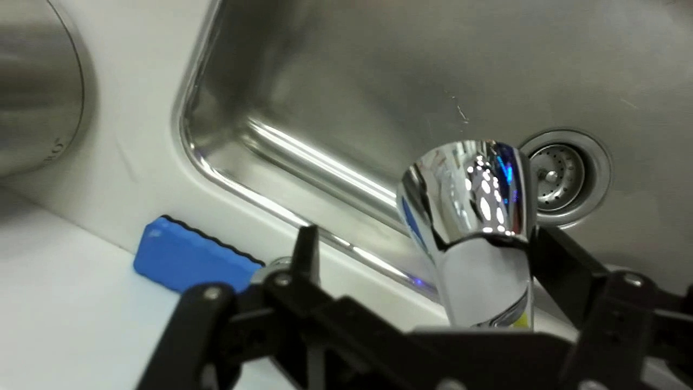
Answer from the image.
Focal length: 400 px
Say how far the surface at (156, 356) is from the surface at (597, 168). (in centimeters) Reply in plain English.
The surface at (156, 356) and the surface at (597, 168) are 48.6 centimeters apart.
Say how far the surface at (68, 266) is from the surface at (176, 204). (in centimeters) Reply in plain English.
The surface at (68, 266) and the surface at (176, 204) are 9.9 centimeters apart.
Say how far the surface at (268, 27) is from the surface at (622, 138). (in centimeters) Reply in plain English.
The surface at (268, 27) and the surface at (622, 138) are 39.2 centimeters apart.
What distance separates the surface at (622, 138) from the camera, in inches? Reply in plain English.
The distance from the camera to the surface at (622, 138) is 16.9 inches.
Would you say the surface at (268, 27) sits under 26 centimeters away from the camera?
No
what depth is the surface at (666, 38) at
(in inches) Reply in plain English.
The surface at (666, 38) sits 15.5 inches from the camera.
